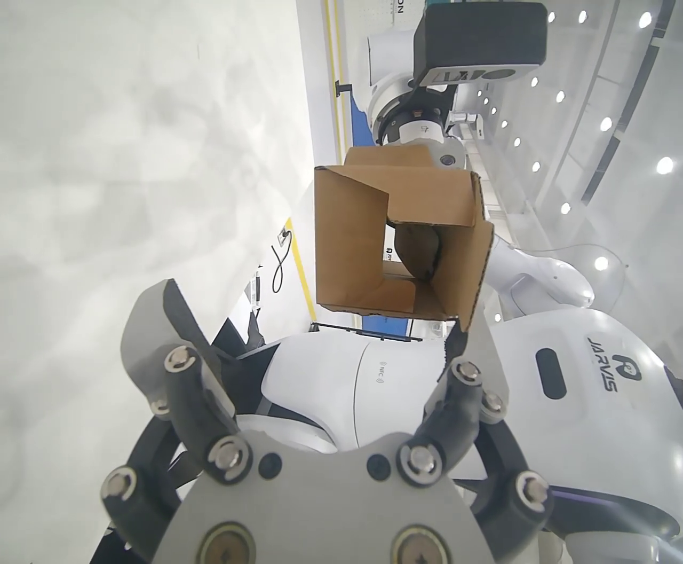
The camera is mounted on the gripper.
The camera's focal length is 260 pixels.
**How far back from the lens is the point at <254, 311>?**
About 1493 millimeters.

**How far back from the lens is the point at <256, 86>?**
About 383 millimeters.

**How far back from the lens is the point at <581, 93>?**
About 3736 millimeters.

**How far back from the lens is the point at <341, 54>?**
About 2357 millimeters.

**How far back from the lens is the point at <85, 75>?**
About 171 millimeters.

**How far back from the lens is the point at <113, 182>?**
About 208 millimeters.

